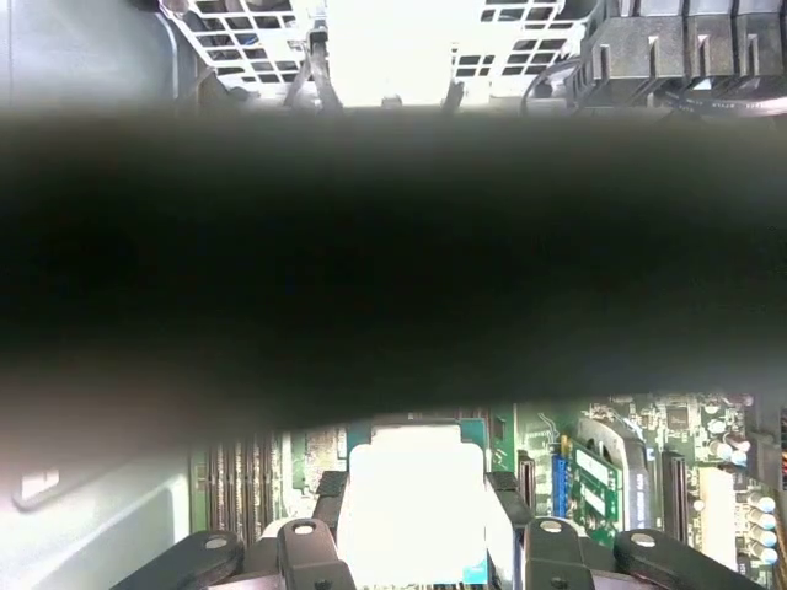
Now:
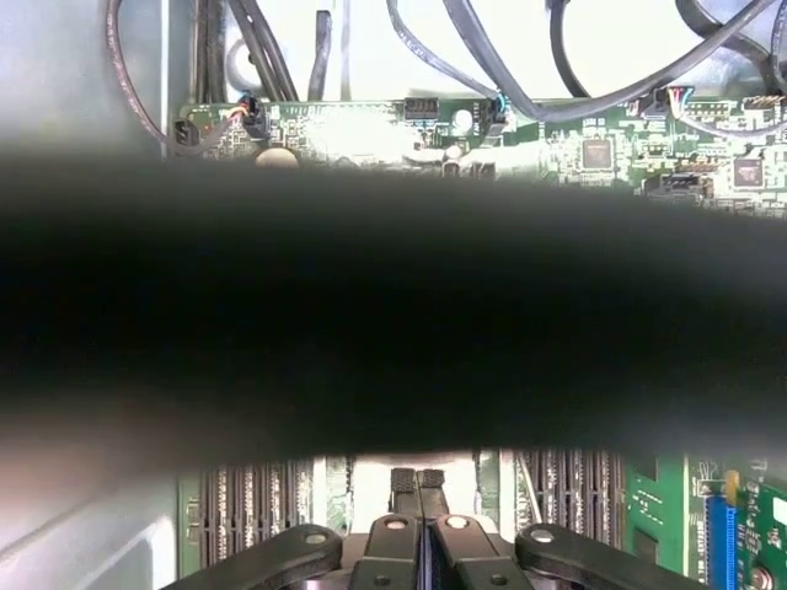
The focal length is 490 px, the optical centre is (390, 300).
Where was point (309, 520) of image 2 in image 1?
[279, 475]
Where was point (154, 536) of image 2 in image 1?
[173, 486]
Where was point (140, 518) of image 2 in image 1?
[162, 473]
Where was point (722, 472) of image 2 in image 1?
[559, 437]
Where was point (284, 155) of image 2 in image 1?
hidden
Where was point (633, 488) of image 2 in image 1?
[495, 448]
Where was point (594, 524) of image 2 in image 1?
hidden
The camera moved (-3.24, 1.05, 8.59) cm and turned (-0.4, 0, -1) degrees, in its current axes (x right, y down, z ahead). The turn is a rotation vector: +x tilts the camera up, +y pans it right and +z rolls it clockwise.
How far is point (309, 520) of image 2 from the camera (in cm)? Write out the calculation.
Match in image 1: (279, 475)
Lens distortion: small
Without the rotation = (279, 475) rotated by (0.4, 0, 1) degrees = (276, 469)
Disparity in y = 469 - 520 = -51 px
Pixels from centre = 469 - 300 = 169 px
Depth = (focal length * move down - pixels from centre * move ahead) / disparity = (490 * 1.05 - 169 * 8.59) / (-51) = (514.5 - 1451.71) / (-51) = -937.21 / (-51) = 18.4 cm
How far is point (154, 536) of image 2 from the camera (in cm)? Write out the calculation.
Match in image 1: (173, 486)
Lens distortion: small
Without the rotation = (173, 486) rotated by (0.4, 0, 1) degrees = (170, 478)
Disparity in y = 478 - 536 = -58 px
Pixels from centre = 478 - 300 = 178 px
Depth = (focal length * move down - pixels from centre * move ahead) / disparity = (490 * 1.05 - 178 * 8.59) / (-58) = (514.5 - 1529.02) / (-58) = -1014.52 / (-58) = 17.5 cm
